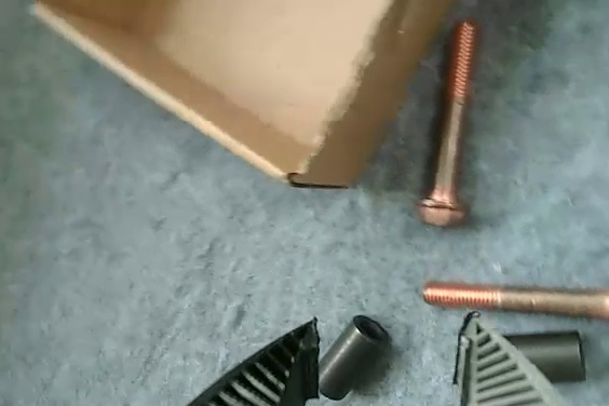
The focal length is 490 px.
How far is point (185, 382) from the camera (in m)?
0.26
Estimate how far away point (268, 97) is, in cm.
21.7
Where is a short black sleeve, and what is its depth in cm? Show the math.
Location: (352, 356)
Opposite edges: (322, 394), (379, 323)
Size in the image = √((379 - 322)² + (394 - 323)²) = 91 px
Real size ≈ 3.8 cm
Depth = focal length · real size / size in the image = 490 · 3.8 / 91 = 20.5 cm
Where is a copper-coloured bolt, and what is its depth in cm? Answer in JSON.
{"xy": [533, 299], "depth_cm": 16.8}
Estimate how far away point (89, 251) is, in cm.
28.5
